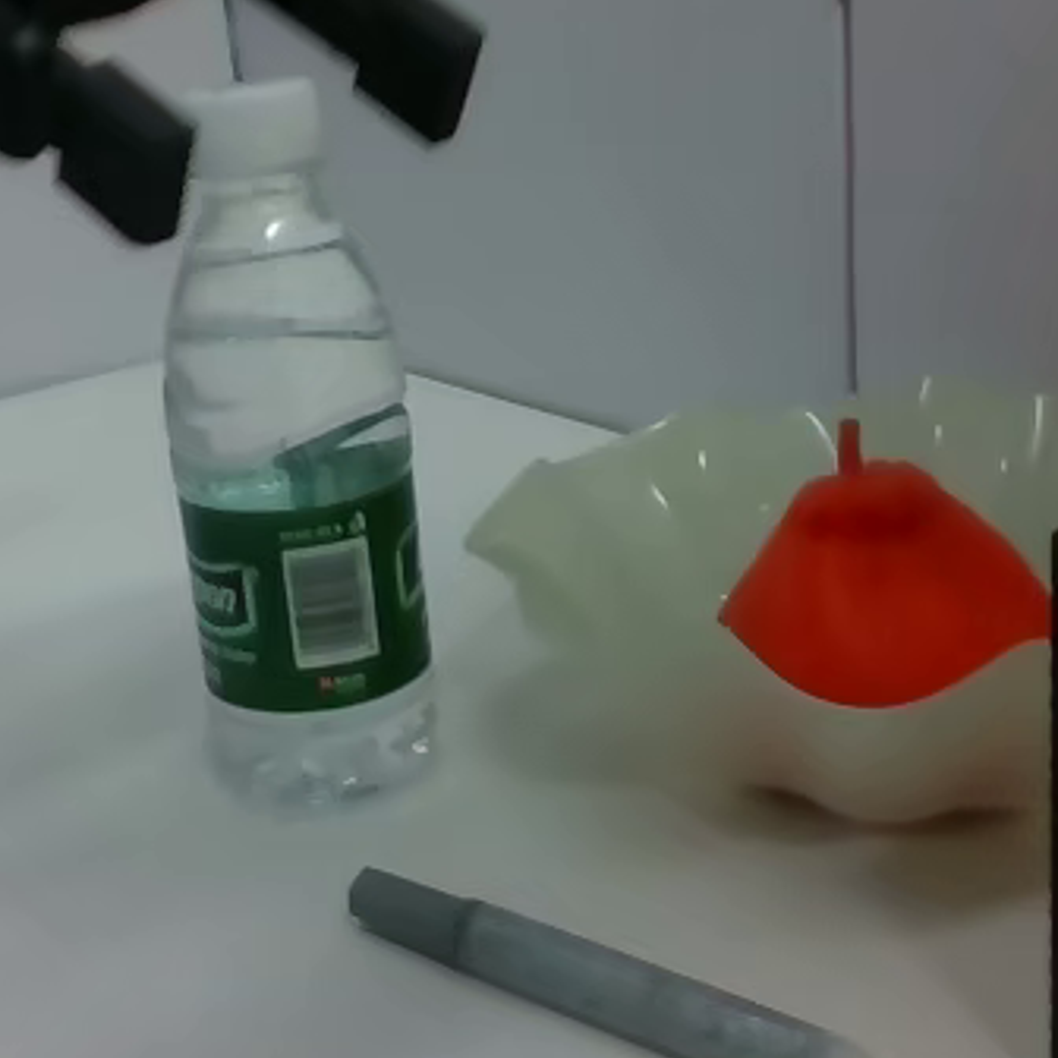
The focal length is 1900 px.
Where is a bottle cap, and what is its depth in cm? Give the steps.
Position in the image: (259, 130)
Edge pixels: (250, 83), (259, 174)
Apparent size = sqrt((259 - 250)^2 + (174 - 83)^2) = 91 px
True size ≈ 2.0 cm
Depth = focal length * true size / apparent size = 1900 * 2.0 / 91 = 41.8 cm
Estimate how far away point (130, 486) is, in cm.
75.6
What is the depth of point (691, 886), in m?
0.427
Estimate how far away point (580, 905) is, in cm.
42.3
